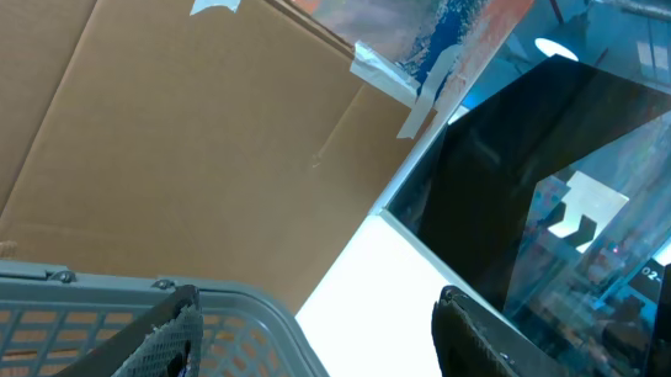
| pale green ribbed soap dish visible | Nope |
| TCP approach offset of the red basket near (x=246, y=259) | No red basket visible |
| grey basket (x, y) | (x=42, y=302) |
